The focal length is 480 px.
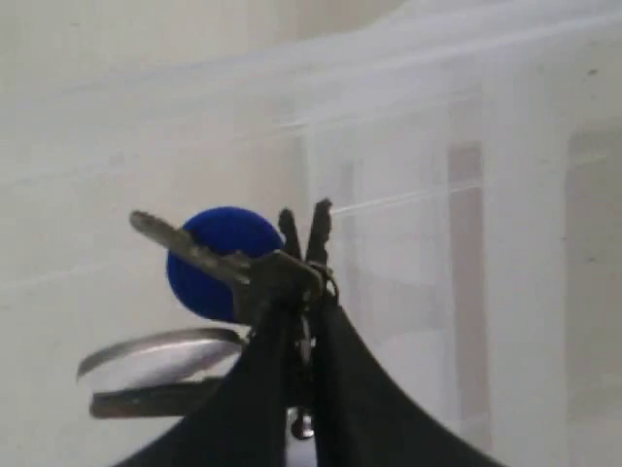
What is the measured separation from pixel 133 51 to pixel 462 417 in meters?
0.271

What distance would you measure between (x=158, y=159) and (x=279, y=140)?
6.3 centimetres

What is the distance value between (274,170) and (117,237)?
0.285ft

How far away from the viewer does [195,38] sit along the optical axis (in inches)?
9.56

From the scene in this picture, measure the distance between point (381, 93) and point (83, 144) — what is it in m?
0.157

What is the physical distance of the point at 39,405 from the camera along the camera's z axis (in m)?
0.227

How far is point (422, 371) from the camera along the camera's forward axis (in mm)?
281

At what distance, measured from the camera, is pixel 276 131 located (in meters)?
0.260

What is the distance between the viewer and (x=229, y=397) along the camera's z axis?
7.7 centimetres

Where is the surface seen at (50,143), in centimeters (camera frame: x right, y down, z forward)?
(-11.9, -3.2, 22.3)

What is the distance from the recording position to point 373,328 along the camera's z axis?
0.891 ft

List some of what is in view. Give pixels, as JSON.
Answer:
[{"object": "keys", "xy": [209, 261]}]

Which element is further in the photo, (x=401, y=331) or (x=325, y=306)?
(x=401, y=331)

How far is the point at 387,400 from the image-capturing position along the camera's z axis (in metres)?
0.077

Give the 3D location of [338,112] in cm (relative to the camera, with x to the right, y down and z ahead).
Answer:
(1.6, -5.6, 26.3)

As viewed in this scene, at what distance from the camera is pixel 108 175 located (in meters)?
0.233

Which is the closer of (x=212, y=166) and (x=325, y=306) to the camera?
(x=325, y=306)
